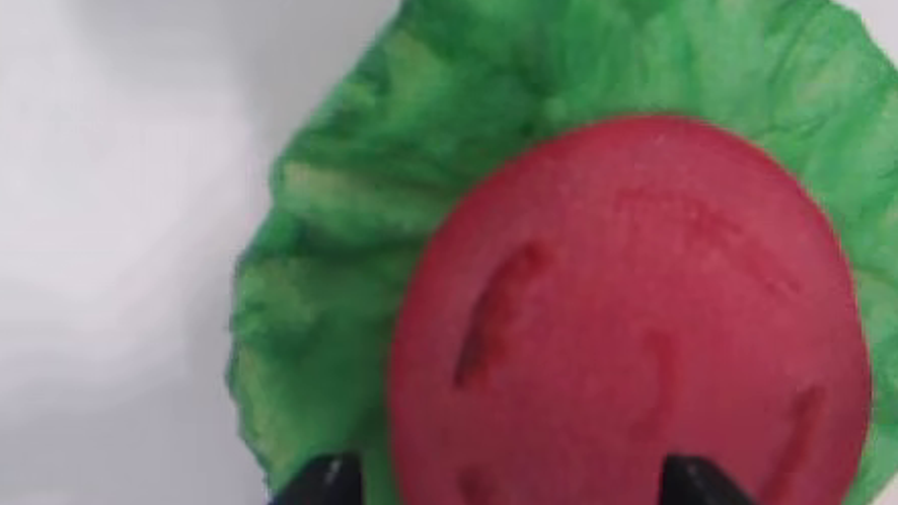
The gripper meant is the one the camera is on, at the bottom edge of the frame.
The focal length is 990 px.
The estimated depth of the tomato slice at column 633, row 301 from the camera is 14.6 cm.
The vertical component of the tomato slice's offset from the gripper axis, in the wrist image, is 1.2 cm up.
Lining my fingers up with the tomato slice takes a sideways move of 1.8 cm to the right.
